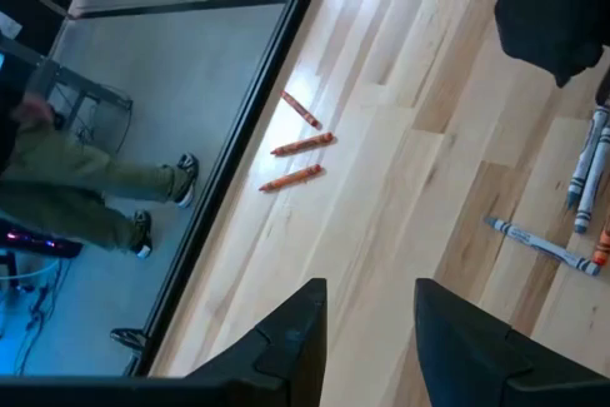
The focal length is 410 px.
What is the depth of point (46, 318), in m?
2.744
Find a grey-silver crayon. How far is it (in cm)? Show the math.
Pixel: (580, 263)
Edge pixels: (485, 218), (599, 272)
Apparent size = √((599 − 485)² + (272 − 218)²) = 126 px
Physical size ≈ 9.1 cm
Depth = focal length × physical size / apparent size = 410 × 9.1 / 126 = 29.6 cm
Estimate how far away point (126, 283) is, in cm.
230.0
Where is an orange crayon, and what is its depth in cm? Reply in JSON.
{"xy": [605, 243], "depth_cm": 27.9}
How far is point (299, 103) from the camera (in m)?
0.516
